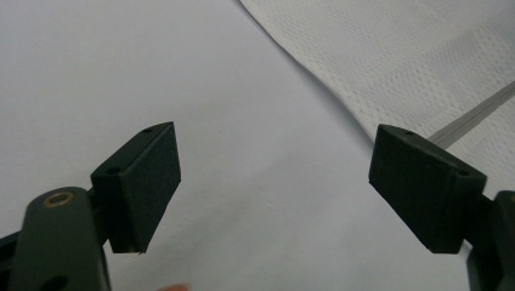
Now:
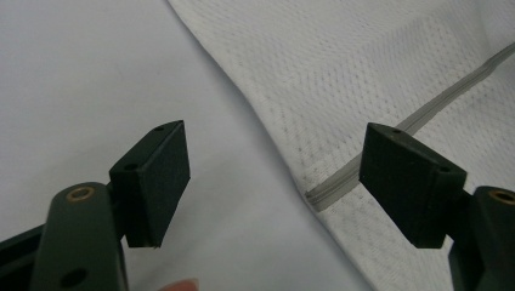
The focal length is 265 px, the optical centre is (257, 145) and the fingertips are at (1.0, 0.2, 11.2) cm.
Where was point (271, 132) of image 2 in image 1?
[360, 118]
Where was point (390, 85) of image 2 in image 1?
[451, 85]
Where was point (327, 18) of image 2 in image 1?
[387, 36]
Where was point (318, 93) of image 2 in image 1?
[390, 92]
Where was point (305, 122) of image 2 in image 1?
[386, 110]
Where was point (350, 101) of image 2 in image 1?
[417, 97]
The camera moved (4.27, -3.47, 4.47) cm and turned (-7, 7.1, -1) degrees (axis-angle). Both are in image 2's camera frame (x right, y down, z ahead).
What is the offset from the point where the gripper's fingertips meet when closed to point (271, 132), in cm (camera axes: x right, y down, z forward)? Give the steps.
Same point in image 1: (360, 118)
Lens distortion: small
With the camera's turn undone = (360, 118) rotated by (7, -7.1, 1) degrees = (326, 88)
Shift in x = 326 - 271 = 55 px
Pixels from centre = 326 - 257 = 69 px
Depth = (focal length * move right - pixels from centre * move ahead) / shift = (265 * 4.27 - 69 * 4.47) / 55 = (1131.55 - 308.43) / 55 = 823.12 / 55 = 15.0 cm
Right of the camera = (x - centre x) * depth / focal length = (271 - 257) * 15.0 / 265 = 0.8 cm
Down from the camera = (y - centre y) * depth / focal length = (132 - 145) * 15.0 / 265 = -0.7 cm
From the fingertips = (right, down, depth) - fingertips = (0.8, -0.7, 15.0) - (1.0, 0.2, 11.2) = (-0.2, -0.9, 3.8) cm
Between the fingers? no
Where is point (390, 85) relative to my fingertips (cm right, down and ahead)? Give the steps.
Same point in image 1: (451, 85)
Lens distortion: small
With the camera's turn undone = (451, 85) rotated by (7, -7.1, 1) degrees = (411, 59)
Shift in y = 59 - 85 = -26 px
Pixels from centre = 59 - 145 = -86 px
Depth = (focal length * move down - pixels from centre * move ahead) / shift = (265 * (-3.47) - (-86) * 4.47) / (-26) = (-919.55 - (-384.42)) / (-26) = -535.13 / (-26) = 20.6 cm
Right of the camera = (x - centre x) * depth / focal length = (390 - 257) * 20.6 / 265 = 10.3 cm
Down from the camera = (y - centre y) * depth / focal length = (85 - 145) * 20.6 / 265 = -4.7 cm
From the fingertips = (right, down, depth) - fingertips = (10.3, -4.7, 20.6) - (1.0, 0.2, 11.2) = (9.3, -4.9, 9.4) cm
Between the fingers? no
